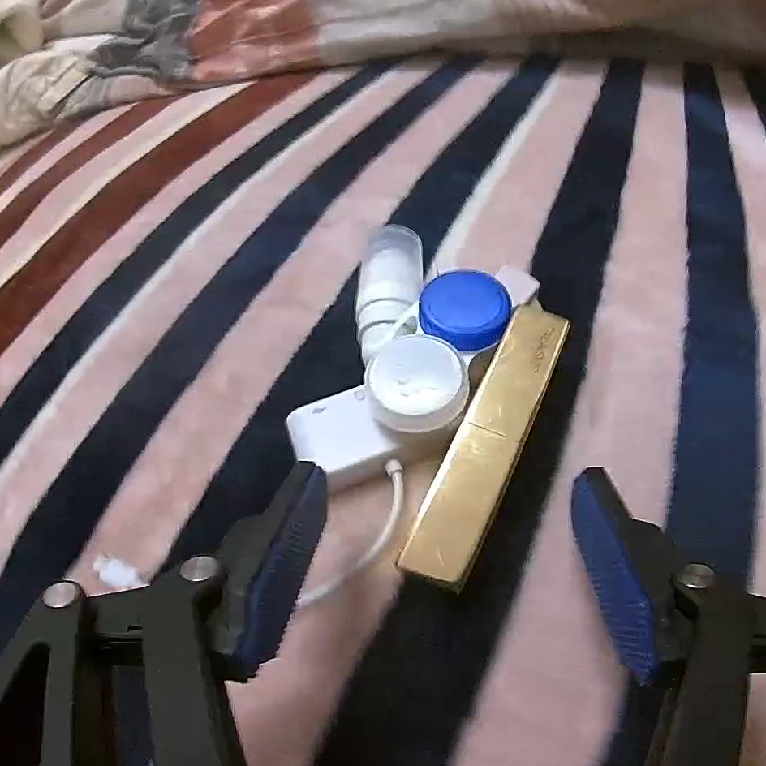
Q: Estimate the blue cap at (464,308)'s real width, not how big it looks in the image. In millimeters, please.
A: 30 mm
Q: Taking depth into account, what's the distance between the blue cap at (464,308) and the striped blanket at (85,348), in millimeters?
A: 180 mm
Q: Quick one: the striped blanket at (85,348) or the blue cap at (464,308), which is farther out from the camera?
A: the striped blanket
